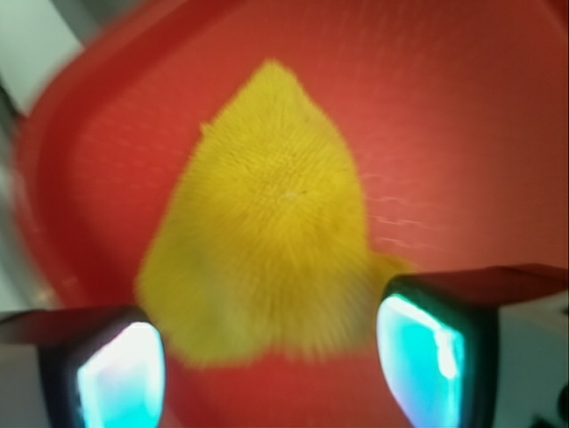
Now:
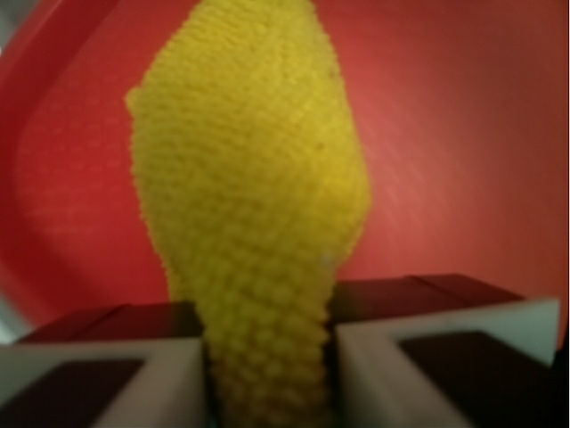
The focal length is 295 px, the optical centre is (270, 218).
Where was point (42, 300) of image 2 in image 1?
[78, 283]
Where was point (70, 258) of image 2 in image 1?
[112, 246]
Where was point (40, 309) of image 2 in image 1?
[75, 292]
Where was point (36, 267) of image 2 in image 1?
[77, 249]
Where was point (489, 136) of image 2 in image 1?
[515, 215]
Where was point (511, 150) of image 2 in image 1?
[530, 230]
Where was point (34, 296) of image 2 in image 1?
[71, 277]
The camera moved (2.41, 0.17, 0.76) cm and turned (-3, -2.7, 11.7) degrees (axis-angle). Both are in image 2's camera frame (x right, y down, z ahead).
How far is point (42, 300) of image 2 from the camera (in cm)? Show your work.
In image 1: (78, 283)
Lens distortion: too large to triangulate
Depth by eye: about 10.3 cm
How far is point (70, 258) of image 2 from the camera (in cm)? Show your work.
In image 1: (112, 246)
Lens distortion: too large to triangulate
Depth by eye: about 11.4 cm
